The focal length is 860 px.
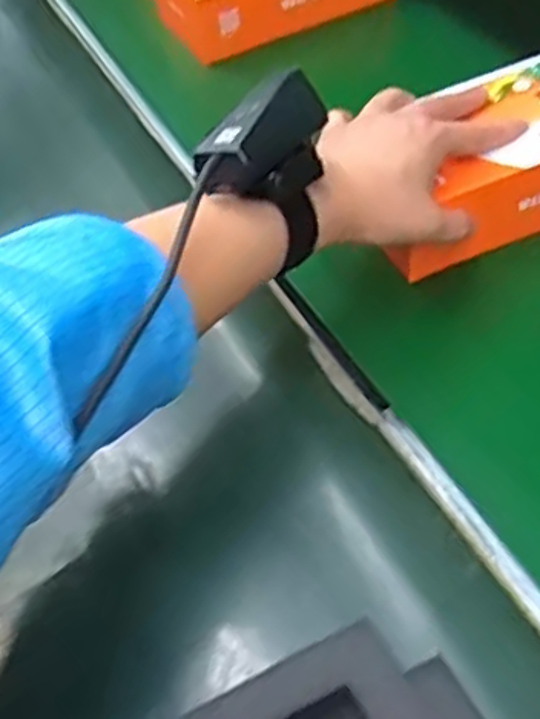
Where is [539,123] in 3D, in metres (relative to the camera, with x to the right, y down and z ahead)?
(0.164, -0.143, 0.542)

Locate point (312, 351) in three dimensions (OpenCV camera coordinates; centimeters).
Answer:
(2.4, -0.4, 49.2)

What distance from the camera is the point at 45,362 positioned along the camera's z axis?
312 millimetres

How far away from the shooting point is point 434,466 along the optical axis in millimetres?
454

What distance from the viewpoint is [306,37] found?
0.75 metres

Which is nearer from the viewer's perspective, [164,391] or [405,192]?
[164,391]

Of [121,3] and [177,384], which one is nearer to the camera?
[177,384]

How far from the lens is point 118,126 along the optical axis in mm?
700

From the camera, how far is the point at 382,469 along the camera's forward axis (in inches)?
17.33

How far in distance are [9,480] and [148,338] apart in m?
0.10

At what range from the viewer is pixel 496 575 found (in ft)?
1.30

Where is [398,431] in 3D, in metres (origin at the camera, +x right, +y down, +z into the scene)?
(0.068, 0.039, 0.463)

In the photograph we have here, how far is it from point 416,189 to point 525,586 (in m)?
0.21

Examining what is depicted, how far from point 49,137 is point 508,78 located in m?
0.35

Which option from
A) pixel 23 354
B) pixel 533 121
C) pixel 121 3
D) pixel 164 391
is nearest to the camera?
pixel 23 354

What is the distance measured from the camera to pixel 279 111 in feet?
1.35

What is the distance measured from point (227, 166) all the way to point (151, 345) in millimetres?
92

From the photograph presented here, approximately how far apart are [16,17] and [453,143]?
1.590 ft

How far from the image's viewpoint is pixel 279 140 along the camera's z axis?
1.342 ft

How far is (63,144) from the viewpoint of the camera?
0.70 metres

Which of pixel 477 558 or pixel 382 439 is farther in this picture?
pixel 382 439

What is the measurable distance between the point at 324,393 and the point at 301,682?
19.5cm

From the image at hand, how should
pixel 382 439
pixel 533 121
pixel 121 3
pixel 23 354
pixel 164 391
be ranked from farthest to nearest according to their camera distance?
pixel 121 3, pixel 533 121, pixel 382 439, pixel 164 391, pixel 23 354
